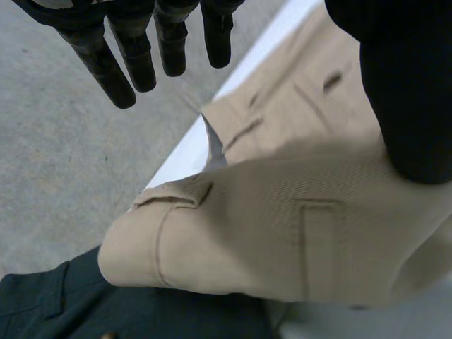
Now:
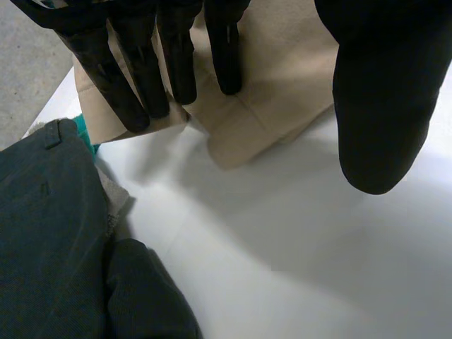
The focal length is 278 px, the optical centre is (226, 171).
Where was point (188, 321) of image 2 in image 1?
out of view
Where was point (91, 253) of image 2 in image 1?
out of view
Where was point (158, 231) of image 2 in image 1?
out of view
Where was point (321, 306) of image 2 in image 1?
out of view
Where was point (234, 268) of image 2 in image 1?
out of view
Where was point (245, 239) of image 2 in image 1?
out of view
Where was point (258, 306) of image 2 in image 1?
out of view
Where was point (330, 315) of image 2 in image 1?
out of view
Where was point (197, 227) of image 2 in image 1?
out of view
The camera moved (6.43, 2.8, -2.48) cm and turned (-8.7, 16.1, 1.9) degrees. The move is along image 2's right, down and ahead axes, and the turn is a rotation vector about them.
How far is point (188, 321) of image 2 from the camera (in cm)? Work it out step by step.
Match in image 1: out of view, so can't triangulate
Estimated depth: about 12.9 cm
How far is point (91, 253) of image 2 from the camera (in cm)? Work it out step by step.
Match in image 1: out of view, so can't triangulate
Estimated depth: about 14.5 cm
